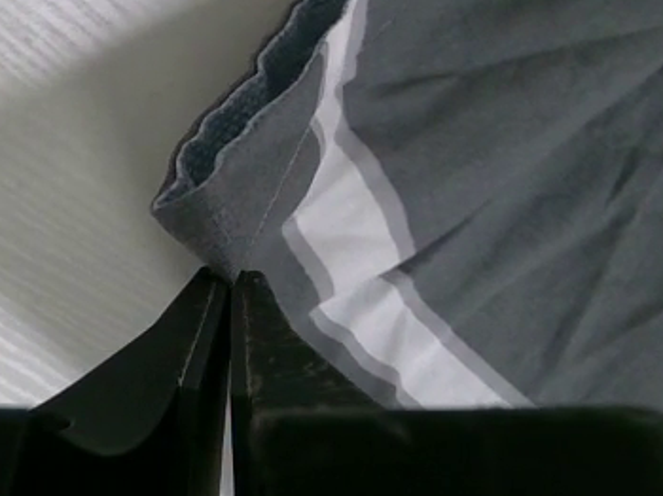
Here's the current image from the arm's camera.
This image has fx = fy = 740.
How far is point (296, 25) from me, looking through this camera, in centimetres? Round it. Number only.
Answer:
21
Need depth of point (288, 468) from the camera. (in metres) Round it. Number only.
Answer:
0.03
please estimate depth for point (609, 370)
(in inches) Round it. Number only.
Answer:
13
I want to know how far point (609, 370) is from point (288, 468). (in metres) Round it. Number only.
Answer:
0.32
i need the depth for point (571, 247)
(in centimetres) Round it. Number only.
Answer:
31
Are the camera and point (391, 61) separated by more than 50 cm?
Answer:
No
